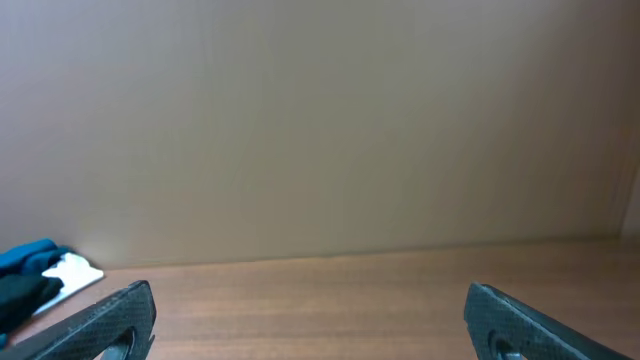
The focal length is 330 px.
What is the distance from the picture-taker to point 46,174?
647mm

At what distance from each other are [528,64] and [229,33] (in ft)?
1.61

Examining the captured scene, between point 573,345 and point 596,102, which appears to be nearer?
point 573,345

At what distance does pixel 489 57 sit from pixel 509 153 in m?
0.17

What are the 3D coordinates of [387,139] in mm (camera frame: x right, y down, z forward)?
(125, -70, 575)

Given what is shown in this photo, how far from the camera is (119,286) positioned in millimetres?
628

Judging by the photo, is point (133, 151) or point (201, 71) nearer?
point (201, 71)

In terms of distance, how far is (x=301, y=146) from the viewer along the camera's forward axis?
59.1 cm

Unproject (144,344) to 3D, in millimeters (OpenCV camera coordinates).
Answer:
(-48, 46, 89)

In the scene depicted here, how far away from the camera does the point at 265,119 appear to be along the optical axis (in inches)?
22.84

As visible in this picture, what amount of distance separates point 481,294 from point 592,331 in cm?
43.8

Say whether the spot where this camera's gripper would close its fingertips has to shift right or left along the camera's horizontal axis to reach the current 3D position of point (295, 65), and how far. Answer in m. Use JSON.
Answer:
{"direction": "left", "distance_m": 0.035}

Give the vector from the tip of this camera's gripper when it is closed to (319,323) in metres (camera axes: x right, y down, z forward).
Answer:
(0.004, 0.169, 0.362)

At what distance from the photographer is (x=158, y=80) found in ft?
1.87

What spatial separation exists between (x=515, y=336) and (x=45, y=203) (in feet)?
2.79

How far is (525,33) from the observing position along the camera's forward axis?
1.656ft

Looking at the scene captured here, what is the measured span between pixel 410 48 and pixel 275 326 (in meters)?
0.47

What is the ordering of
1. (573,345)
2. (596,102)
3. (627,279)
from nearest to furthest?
1. (573,345)
2. (627,279)
3. (596,102)

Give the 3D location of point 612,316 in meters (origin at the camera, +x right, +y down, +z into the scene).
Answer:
(0.371, 0.172, 0.404)

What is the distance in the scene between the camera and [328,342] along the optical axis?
0.42 m

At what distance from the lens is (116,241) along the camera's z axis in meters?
0.68

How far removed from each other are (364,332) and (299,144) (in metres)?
0.33

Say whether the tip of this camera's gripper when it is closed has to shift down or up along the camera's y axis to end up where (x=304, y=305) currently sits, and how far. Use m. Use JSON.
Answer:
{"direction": "down", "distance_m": 0.161}

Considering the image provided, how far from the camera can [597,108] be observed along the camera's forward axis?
53.3 centimetres

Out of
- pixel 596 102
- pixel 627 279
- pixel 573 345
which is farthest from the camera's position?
pixel 596 102

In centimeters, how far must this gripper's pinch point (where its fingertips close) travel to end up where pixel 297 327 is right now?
39.9
